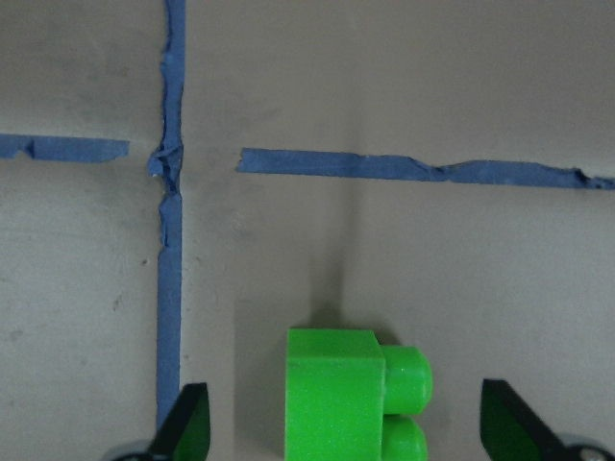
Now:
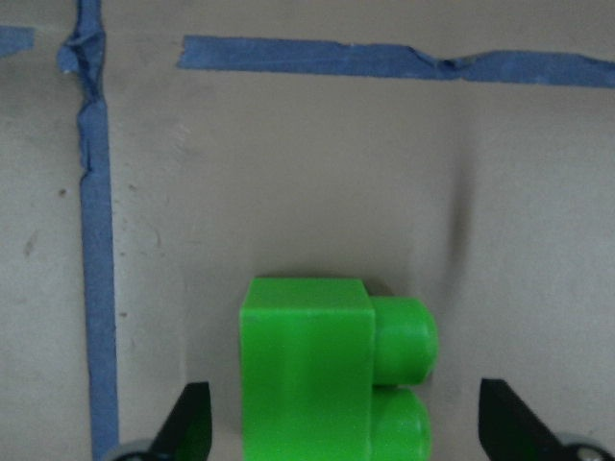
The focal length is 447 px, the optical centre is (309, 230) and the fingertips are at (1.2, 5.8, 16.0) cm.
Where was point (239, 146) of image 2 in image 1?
[281, 229]
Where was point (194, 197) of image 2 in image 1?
[245, 266]
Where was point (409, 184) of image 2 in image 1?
[410, 258]
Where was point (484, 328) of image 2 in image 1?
[469, 369]
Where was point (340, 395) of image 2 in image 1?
[358, 423]
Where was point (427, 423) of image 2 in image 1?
[424, 444]
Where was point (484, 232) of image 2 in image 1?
[468, 295]
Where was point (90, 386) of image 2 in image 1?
[157, 414]
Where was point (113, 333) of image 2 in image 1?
[178, 371]
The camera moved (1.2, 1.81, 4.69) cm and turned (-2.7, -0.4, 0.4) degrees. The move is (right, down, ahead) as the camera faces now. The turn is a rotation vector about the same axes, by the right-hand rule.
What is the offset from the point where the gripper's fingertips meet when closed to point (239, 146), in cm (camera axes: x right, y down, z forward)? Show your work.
In image 1: (281, 229)
Lens distortion: small
Without the rotation = (281, 229) rotated by (2.7, 0.4, -0.4) degrees = (284, 208)
Shift in y = 208 - 146 = 62 px
Pixels from centre = 208 - 230 = -22 px
Depth = (focal length × move down - pixels from centre × move ahead) / shift = (447 × 1.81 - (-22) × 4.69) / 62 = (809.07 - (-103.18)) / 62 = 912.25 / 62 = 14.7 cm
Right of the camera = (x - centre x) × depth / focal length = (239 - 309) × 14.7 / 447 = -2.3 cm
Down from the camera = (y - centre y) × depth / focal length = (146 - 230) × 14.7 / 447 = -2.8 cm
Offset = (right, down, depth) - fingertips = (-2.3, -2.8, 14.7) - (1.2, 5.8, 16.0) = (-3.5, -8.6, -1.3) cm
Between the fingers? no
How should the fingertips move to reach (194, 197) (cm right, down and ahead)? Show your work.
In image 1: (245, 266)
Lens distortion: small
Without the rotation = (245, 266) rotated by (2.7, 0.4, -0.4) degrees = (249, 245)
Shift in x = 249 - 194 = 55 px
Pixels from centre = 249 - 309 = -60 px
Depth = (focal length × move right - pixels from centre × move ahead) / shift = (447 × 1.2 - (-60) × 4.69) / 55 = (536.4 - (-281.4)) / 55 = 817.8 / 55 = 14.9 cm
Right of the camera = (x - centre x) × depth / focal length = (194 - 309) × 14.9 / 447 = -3.8 cm
Down from the camera = (y - centre y) × depth / focal length = (197 - 230) × 14.9 / 447 = -1.1 cm
Offset = (right, down, depth) - fingertips = (-3.8, -1.1, 14.9) - (1.2, 5.8, 16.0) = (-5.0, -6.9, -1.1) cm
Between the fingers? no
